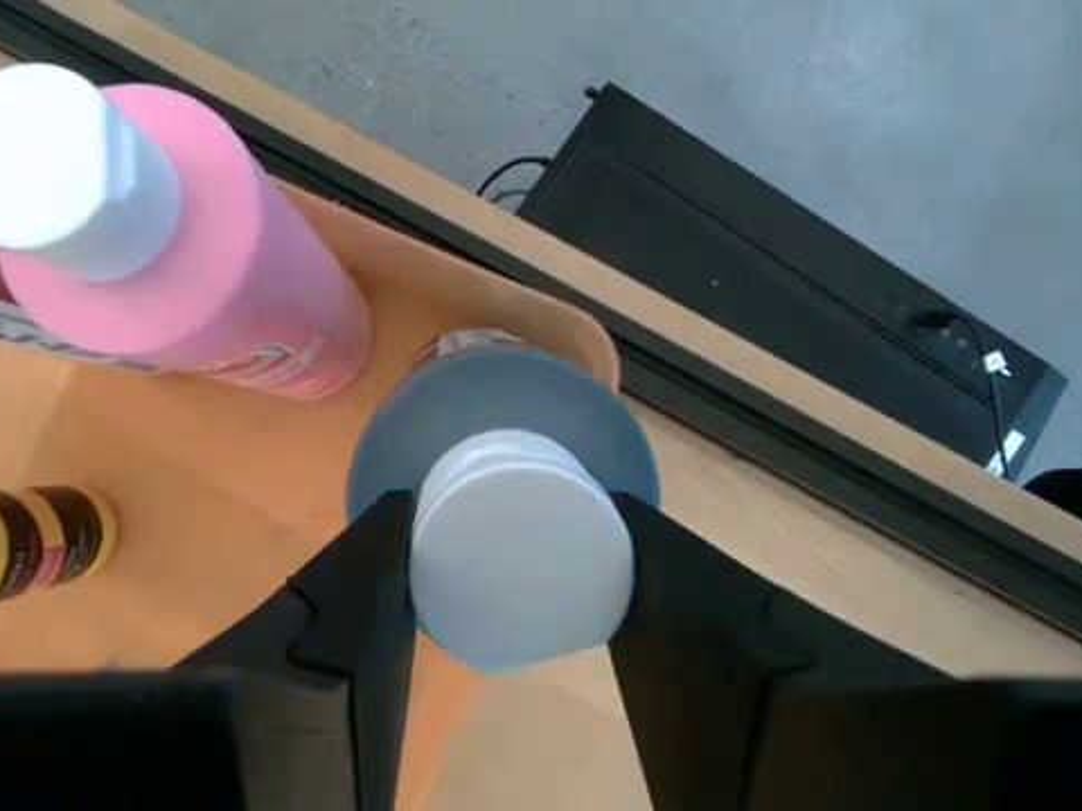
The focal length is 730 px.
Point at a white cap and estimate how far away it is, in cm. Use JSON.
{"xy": [59, 181], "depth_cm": 10.5}
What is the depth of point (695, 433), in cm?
25.4
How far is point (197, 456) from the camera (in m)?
0.26
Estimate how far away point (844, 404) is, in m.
0.24
